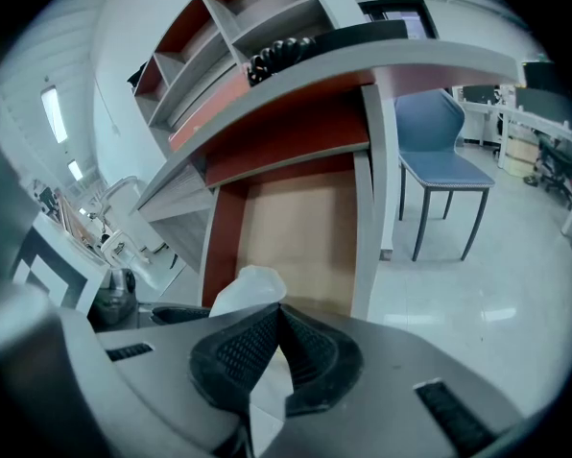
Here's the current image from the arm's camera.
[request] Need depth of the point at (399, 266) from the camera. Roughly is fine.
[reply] 61 centimetres
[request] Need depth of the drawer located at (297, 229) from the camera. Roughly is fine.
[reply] 18 centimetres
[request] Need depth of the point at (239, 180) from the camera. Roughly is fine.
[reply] 22 centimetres
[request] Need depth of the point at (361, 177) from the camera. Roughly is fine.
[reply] 10 centimetres
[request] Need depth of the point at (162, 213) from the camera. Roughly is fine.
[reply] 34 centimetres
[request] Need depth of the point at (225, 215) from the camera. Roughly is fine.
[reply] 20 centimetres
